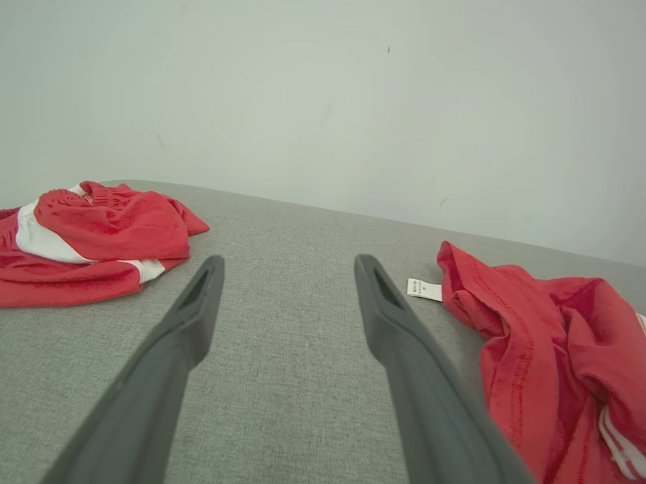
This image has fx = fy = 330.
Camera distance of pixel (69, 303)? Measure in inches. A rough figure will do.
9 in
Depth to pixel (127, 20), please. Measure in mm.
490 mm
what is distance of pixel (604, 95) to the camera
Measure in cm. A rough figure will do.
59 cm
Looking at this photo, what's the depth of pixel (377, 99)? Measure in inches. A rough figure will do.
22 in
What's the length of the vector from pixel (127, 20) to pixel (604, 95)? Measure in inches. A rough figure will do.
32 in
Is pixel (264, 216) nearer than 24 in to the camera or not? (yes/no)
yes
